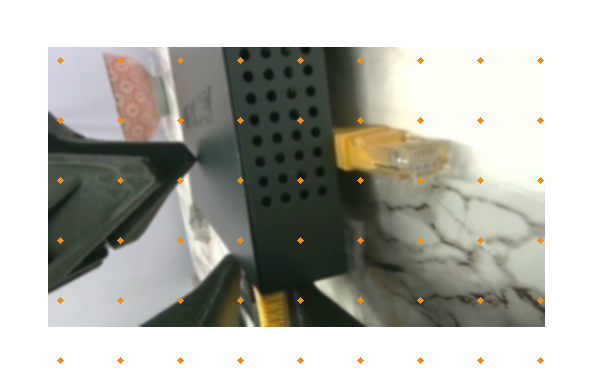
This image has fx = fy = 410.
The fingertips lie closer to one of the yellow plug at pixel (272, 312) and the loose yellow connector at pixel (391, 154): the yellow plug.
